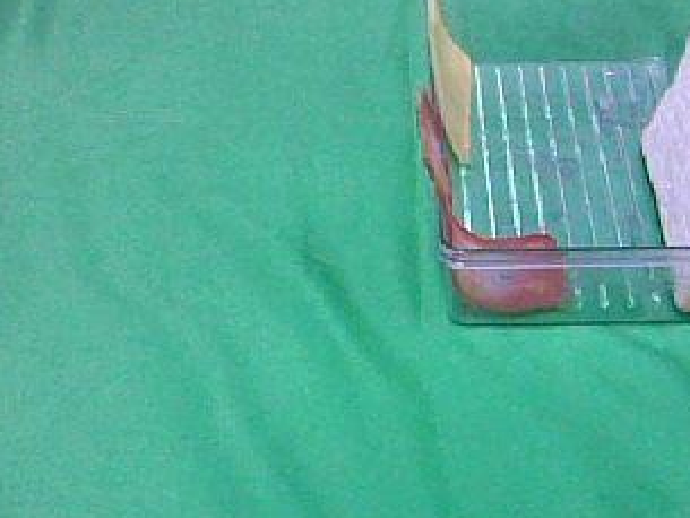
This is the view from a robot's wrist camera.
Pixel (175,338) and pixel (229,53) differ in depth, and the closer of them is pixel (175,338).
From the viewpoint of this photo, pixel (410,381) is four hundred thirty-six millimetres away.
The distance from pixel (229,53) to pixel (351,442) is two hundred forty-three millimetres.
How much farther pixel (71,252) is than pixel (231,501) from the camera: eighty-five millimetres.
